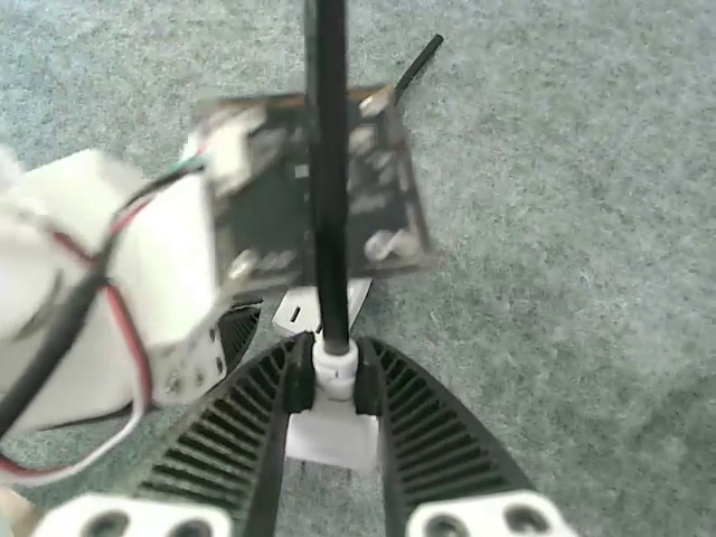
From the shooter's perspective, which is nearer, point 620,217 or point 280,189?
point 280,189

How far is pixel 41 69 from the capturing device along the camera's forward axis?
310 millimetres

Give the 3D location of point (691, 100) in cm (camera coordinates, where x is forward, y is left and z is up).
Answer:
(25.1, -16.8, 8.1)

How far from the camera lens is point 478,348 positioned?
0.736ft

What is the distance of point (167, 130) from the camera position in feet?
0.928

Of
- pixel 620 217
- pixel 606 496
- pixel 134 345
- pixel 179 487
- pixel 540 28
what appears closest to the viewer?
pixel 179 487

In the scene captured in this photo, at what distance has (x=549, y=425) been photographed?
0.689ft

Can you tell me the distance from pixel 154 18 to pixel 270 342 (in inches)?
8.65

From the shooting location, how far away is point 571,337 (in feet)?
0.725

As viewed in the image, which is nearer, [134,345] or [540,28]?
[134,345]

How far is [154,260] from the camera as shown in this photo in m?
0.115

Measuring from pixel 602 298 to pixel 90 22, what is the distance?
0.334 m

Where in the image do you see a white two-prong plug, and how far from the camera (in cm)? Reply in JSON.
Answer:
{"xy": [324, 432], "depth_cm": 12.7}

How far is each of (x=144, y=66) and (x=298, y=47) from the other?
92 mm

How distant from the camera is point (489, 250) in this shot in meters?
0.238

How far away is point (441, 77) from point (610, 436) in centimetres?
19.1

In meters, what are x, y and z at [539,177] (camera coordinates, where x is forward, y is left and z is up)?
(0.248, -0.091, 0.042)

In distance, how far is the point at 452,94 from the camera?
0.882 feet
